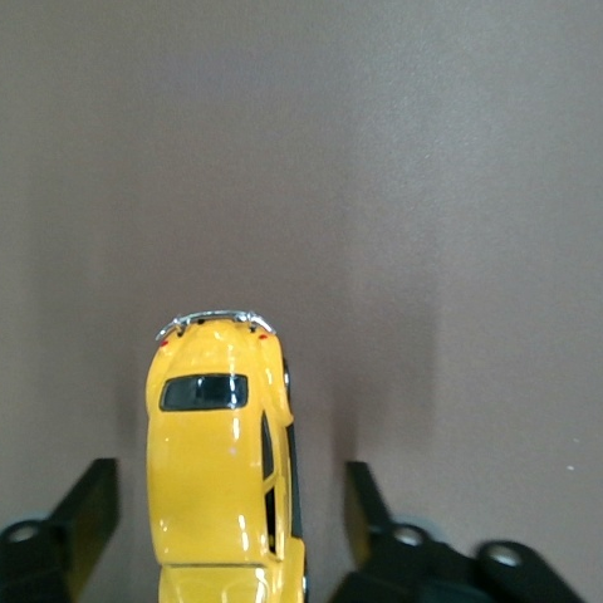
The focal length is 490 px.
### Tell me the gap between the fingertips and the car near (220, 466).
The fingertips are 5 cm from the car near (220, 466).

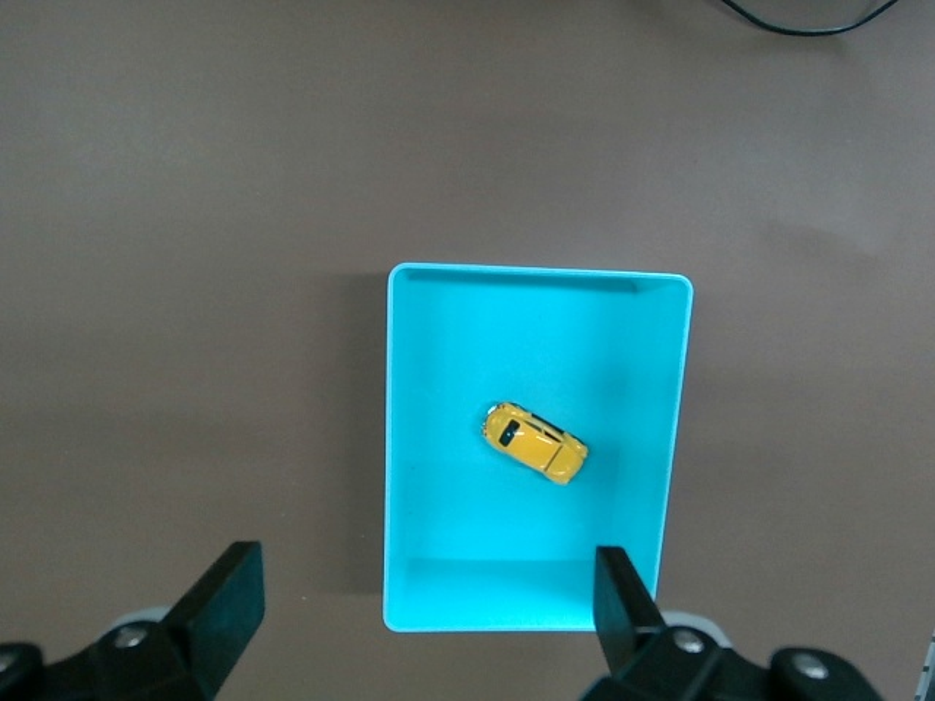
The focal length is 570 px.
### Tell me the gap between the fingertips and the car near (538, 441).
The fingertips are 38 cm from the car near (538, 441).

